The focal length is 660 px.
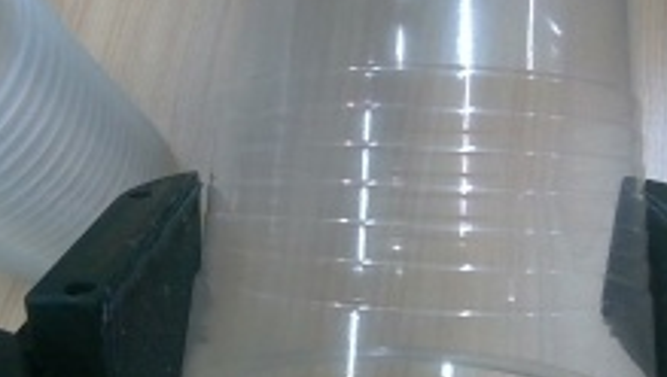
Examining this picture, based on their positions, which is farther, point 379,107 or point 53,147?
point 53,147

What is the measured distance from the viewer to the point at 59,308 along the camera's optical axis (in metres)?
0.07

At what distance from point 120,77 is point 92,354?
204 millimetres

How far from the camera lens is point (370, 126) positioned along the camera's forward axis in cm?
6.9

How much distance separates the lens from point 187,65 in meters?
0.25

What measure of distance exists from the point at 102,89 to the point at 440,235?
14.8 centimetres

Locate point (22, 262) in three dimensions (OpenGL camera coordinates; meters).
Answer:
(-0.093, -0.022, -0.199)

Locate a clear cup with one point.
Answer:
[434, 214]

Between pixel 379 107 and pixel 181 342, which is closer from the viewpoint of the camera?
pixel 379 107

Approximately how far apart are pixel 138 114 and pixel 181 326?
0.472 feet

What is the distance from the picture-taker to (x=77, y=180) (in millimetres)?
181

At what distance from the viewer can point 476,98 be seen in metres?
0.07

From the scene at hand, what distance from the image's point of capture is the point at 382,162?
69 millimetres

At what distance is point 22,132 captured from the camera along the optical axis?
0.16m

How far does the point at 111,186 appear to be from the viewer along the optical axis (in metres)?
0.20

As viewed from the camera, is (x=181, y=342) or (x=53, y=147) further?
(x=53, y=147)

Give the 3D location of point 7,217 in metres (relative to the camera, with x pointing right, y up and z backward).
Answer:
(-0.083, -0.007, -0.171)

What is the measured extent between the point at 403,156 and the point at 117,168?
14.5 cm
